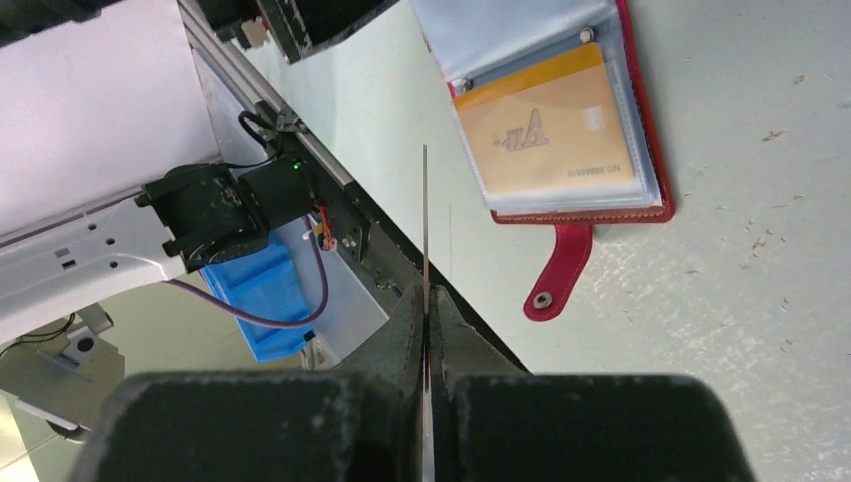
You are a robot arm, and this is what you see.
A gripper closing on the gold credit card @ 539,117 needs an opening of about 6 centimetres.
